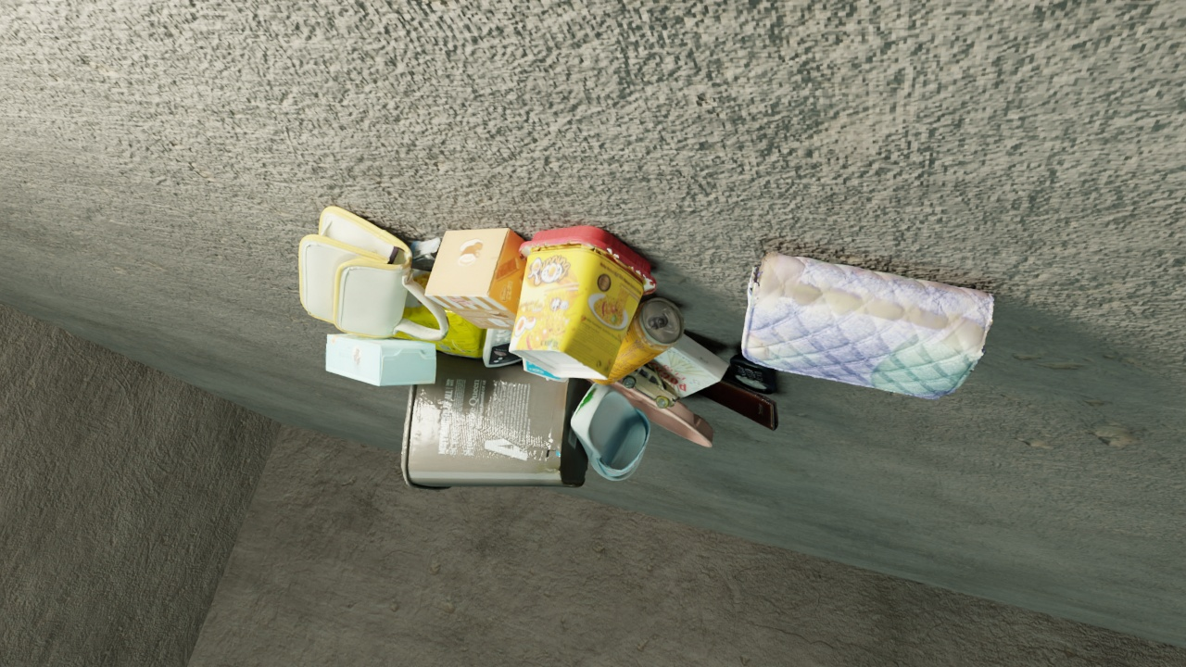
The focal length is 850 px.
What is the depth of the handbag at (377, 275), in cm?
97.9
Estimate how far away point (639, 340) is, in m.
0.936
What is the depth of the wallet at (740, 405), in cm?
111.5
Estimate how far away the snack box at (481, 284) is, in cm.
89.8
